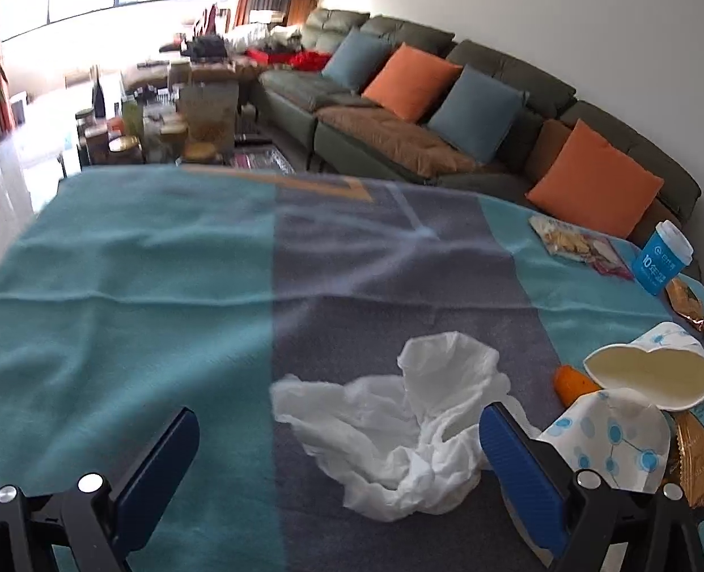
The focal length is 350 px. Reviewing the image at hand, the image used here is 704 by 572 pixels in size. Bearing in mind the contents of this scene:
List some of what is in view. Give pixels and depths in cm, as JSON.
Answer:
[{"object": "crumpled white tissue", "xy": [404, 430], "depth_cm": 12.2}, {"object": "cluttered coffee table", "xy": [155, 130], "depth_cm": 72.6}]

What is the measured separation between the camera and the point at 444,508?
4.09 inches

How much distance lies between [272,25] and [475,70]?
87.16 inches

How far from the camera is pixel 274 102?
175.9 cm

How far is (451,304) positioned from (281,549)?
0.148 m

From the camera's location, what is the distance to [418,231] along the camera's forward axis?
0.757ft

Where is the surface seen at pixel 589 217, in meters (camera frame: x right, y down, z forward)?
(0.843, -0.254, 1.009)

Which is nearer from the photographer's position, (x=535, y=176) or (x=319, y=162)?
(x=535, y=176)

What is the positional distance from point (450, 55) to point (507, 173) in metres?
0.798

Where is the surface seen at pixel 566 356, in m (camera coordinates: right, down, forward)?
(0.134, 0.041, 0.184)

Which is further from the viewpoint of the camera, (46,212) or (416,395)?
(46,212)

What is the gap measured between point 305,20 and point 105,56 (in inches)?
103.46

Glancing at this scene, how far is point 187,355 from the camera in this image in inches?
5.03

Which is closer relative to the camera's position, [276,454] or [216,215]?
[276,454]

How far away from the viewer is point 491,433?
95mm

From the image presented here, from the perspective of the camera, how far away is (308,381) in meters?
0.132

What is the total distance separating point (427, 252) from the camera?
212 millimetres

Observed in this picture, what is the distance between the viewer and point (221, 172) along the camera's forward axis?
23.3 centimetres
